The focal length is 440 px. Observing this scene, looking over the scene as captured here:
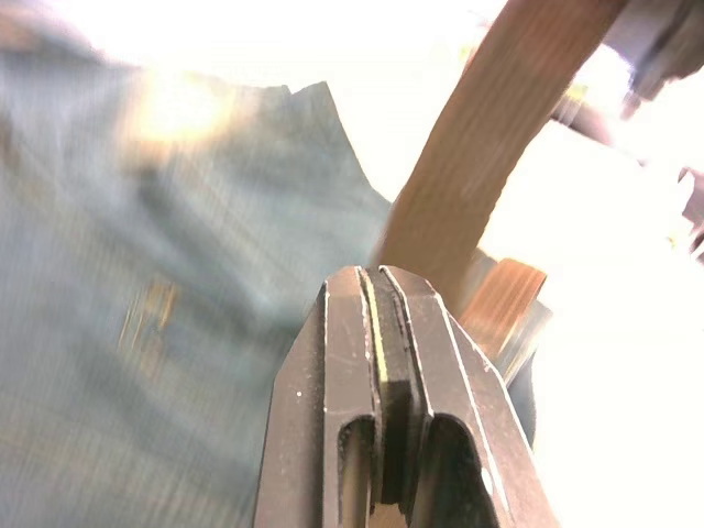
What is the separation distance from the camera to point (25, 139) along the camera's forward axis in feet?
0.77

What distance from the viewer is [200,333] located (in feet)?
0.69

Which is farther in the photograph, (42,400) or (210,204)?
(210,204)

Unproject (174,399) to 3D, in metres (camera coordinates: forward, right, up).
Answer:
(0.186, -0.076, -0.059)

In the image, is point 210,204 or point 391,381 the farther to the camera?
point 210,204

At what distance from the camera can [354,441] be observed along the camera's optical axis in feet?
0.16

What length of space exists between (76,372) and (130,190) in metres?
0.09

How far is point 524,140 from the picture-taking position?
9.1 centimetres

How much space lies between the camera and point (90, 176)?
19.6cm

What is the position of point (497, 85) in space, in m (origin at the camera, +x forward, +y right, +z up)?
(0.089, 0.030, 0.037)

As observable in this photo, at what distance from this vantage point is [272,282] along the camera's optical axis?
246mm

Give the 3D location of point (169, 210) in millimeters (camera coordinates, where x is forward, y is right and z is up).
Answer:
(257, -107, 31)

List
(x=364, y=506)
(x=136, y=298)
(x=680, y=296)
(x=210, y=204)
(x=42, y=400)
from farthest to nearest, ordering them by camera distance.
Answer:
(x=680, y=296), (x=210, y=204), (x=136, y=298), (x=42, y=400), (x=364, y=506)

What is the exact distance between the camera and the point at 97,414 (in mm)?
173

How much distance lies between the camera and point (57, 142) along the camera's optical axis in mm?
197

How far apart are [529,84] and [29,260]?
0.23 metres

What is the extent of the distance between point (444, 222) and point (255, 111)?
307 millimetres

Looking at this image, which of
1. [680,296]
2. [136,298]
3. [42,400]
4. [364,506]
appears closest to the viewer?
[364,506]

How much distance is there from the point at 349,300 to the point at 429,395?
1.8cm

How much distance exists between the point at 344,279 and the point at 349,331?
0.01m

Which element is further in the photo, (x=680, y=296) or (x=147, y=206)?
(x=680, y=296)

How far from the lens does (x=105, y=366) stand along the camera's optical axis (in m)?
0.19

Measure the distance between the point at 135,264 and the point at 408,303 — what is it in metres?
0.20
